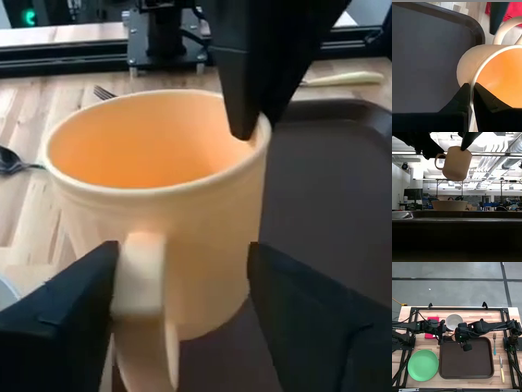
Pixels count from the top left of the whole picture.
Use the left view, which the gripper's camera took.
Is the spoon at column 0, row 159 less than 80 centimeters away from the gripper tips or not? Yes.
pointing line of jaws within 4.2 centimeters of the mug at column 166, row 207 Yes.
